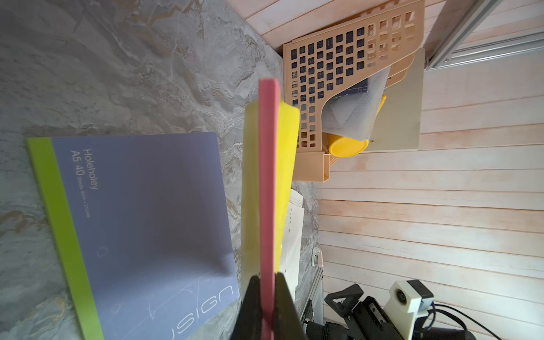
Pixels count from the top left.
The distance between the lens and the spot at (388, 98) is 51.3 centimeters.
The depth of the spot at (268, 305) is 7.3 centimeters.
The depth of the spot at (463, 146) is 61.8 centimeters.
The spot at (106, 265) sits 15.2 centimeters from the camera.
